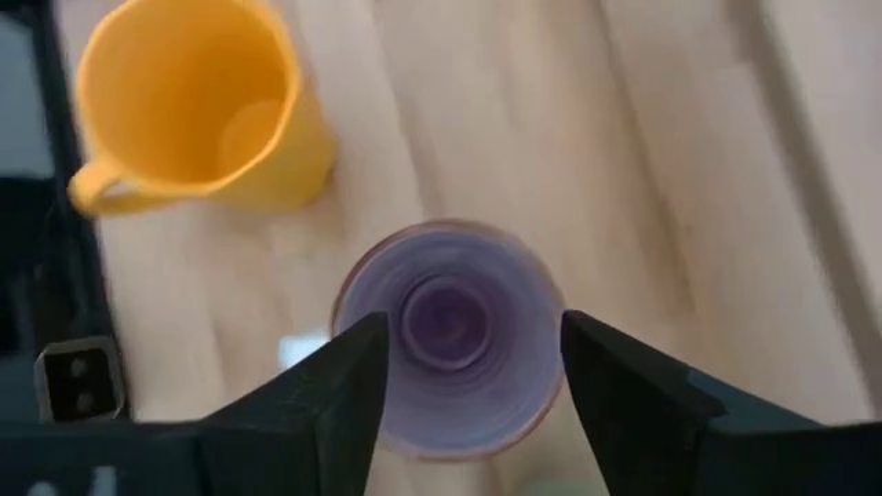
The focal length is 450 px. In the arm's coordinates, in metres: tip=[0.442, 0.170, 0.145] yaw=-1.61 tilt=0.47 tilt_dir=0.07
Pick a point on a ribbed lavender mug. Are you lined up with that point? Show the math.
Ribbed lavender mug: pixel (460, 287)
Where the gripper would land: (474, 320)
Gap right in the image: about -0.004 m
Gap up in the image: about 0.012 m
Image right, in the arm's axes = (cos(yaw), sin(yaw)) = (cos(-1.61), sin(-1.61)) = (-0.039, -0.999)
Image up, in the arm's axes = (-sin(yaw), cos(yaw)) = (0.999, -0.039)
Move = gap right * image right + gap up * image up = -0.004 * (-0.039, -0.999) + 0.012 * (0.999, -0.039) = (0.012, 0.004) m
Goal = tip + move = (0.442, 0.170) + (0.012, 0.004) = (0.454, 0.174) m
Distance to move = sqrt(0.012^2 + 0.004^2) = 0.013 m
Lined up (within 0.02 m)? 0.013 < 0.02, so yes
